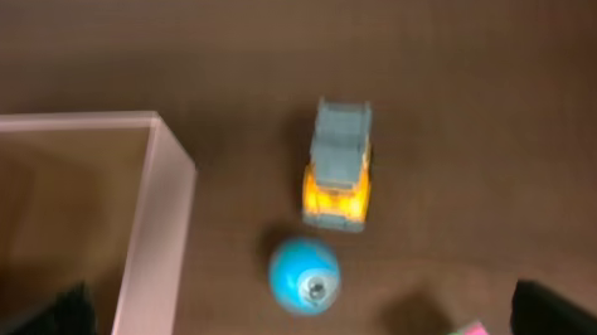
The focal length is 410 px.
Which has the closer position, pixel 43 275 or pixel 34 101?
pixel 43 275

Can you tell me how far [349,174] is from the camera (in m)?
0.343

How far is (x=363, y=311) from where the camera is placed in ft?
1.186

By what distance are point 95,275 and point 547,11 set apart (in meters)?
0.580

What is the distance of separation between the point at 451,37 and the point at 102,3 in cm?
46.6

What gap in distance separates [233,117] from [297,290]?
216 millimetres

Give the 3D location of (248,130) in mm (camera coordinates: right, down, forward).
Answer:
(-55, -41, 448)

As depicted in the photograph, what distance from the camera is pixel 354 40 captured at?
1.602ft

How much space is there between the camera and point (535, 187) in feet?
1.297

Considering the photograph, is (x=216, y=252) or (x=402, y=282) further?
(x=216, y=252)

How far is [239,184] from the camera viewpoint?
1.384 feet

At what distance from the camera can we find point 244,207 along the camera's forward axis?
41.1cm

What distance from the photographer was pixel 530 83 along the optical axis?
443mm

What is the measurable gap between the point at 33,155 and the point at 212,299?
0.763 feet

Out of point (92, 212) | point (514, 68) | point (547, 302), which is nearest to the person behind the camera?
point (547, 302)

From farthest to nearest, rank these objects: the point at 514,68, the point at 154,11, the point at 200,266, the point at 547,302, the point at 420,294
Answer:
the point at 154,11 > the point at 514,68 > the point at 200,266 > the point at 420,294 > the point at 547,302

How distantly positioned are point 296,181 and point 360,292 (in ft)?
0.404

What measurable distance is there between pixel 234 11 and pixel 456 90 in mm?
293

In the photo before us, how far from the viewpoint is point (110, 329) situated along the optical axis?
372 millimetres

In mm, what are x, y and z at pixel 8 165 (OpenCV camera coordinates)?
(-290, -2, 401)

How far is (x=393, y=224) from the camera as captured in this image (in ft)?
1.283

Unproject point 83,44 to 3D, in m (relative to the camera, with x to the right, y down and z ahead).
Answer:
(-0.282, -0.161, 0.524)
